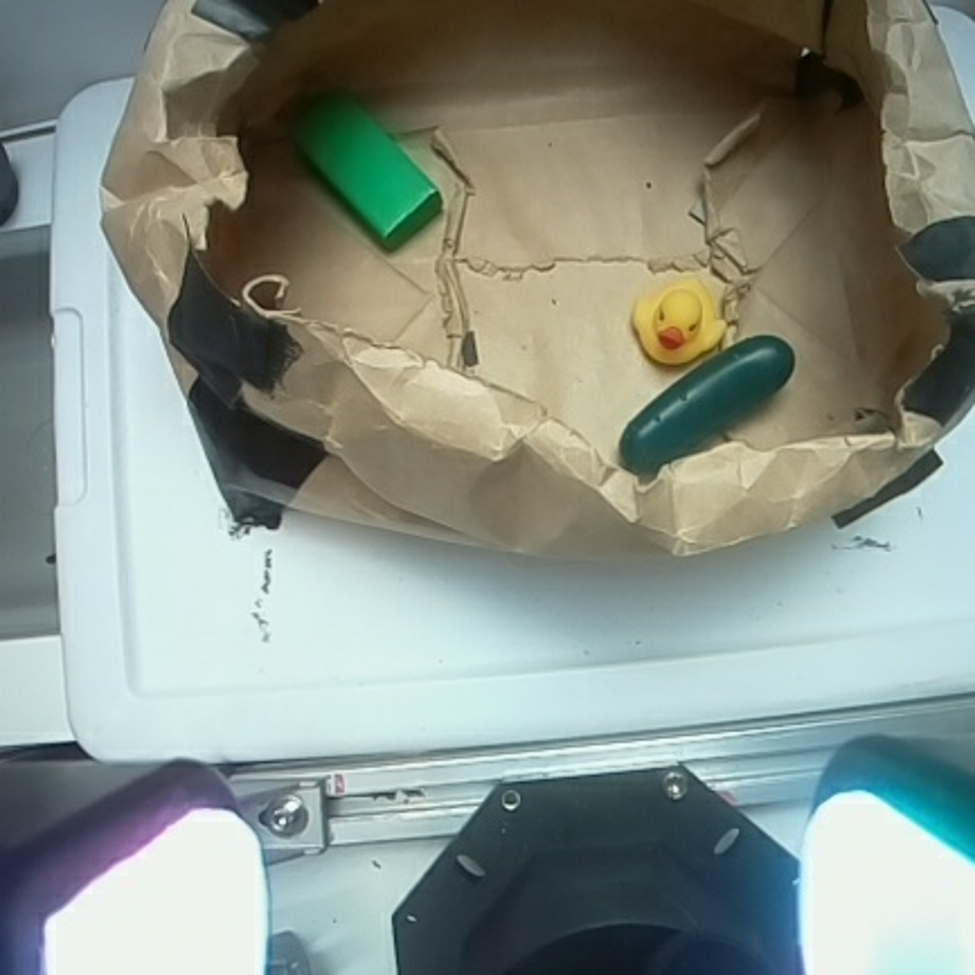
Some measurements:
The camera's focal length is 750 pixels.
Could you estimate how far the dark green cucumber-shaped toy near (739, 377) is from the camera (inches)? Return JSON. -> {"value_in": 10.6}
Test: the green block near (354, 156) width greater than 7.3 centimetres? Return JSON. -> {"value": false}
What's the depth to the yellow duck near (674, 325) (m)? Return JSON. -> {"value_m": 0.275}
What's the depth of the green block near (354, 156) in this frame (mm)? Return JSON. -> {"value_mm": 290}
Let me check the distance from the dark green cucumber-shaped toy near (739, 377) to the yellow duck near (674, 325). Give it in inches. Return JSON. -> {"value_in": 1.2}
